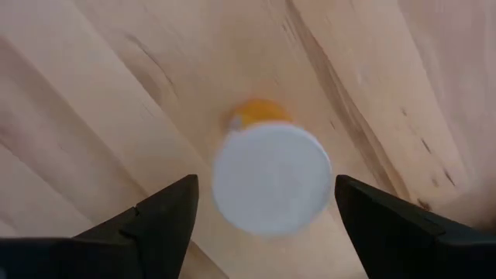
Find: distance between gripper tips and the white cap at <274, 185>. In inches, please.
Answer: Right now, the white cap at <274, 185> is 0.7 in from the gripper tips.
